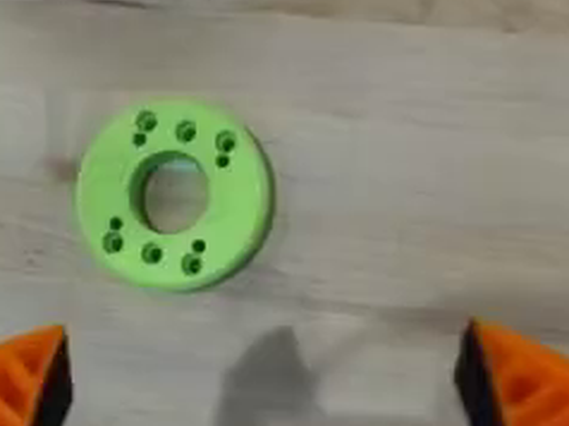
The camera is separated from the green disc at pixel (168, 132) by 39.9 centimetres.
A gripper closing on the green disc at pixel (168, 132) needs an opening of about 9.1 centimetres.
